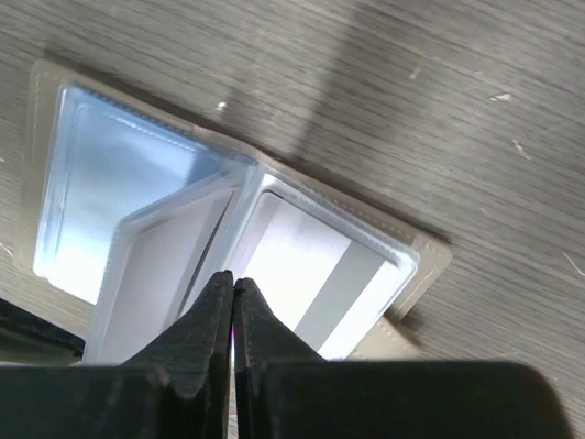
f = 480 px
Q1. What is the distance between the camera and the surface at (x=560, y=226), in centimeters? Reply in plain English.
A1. The surface at (x=560, y=226) appears at a camera distance of 16.4 centimeters.

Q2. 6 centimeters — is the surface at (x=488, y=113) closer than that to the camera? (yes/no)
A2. no

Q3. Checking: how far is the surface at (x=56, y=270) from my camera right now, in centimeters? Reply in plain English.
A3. The z-distance from the camera to the surface at (x=56, y=270) is 21.4 centimeters.

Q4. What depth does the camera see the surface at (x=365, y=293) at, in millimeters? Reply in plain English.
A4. The surface at (x=365, y=293) appears at a camera distance of 183 millimeters.

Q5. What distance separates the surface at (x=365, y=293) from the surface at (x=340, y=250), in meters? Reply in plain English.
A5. Straight-line distance, the surface at (x=365, y=293) to the surface at (x=340, y=250): 0.020 meters.

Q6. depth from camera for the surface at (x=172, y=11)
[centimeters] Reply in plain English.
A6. The camera sees the surface at (x=172, y=11) at a depth of 14.8 centimeters.

